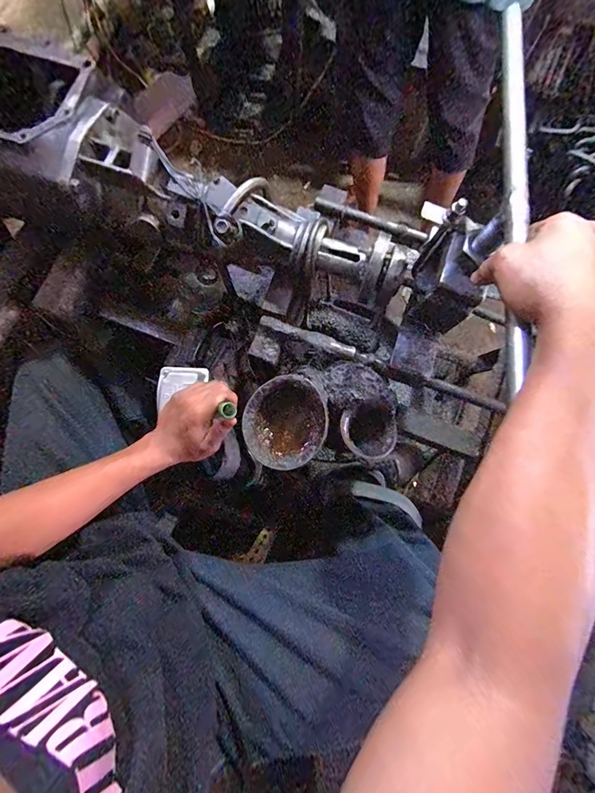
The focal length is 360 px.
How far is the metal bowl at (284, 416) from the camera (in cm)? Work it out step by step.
Edges: (285, 374), (285, 471)
Real span ≈ 13.5 cm
Span in the image = 471 − 374 = 97 px
Depth = focal length × real span / span in the image = 360 × 13.5 / 97 = 50.1 cm
